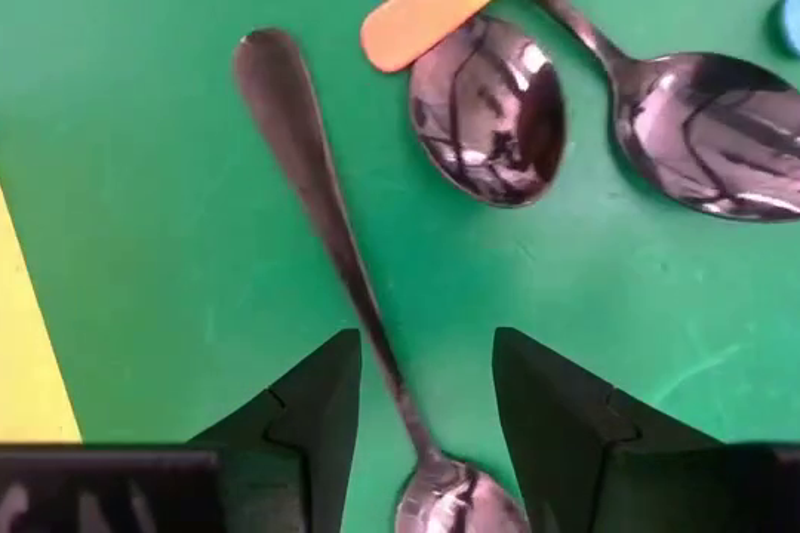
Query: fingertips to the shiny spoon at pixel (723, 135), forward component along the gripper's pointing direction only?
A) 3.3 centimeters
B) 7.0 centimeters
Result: A
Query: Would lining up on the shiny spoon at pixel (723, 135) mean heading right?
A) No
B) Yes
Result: B
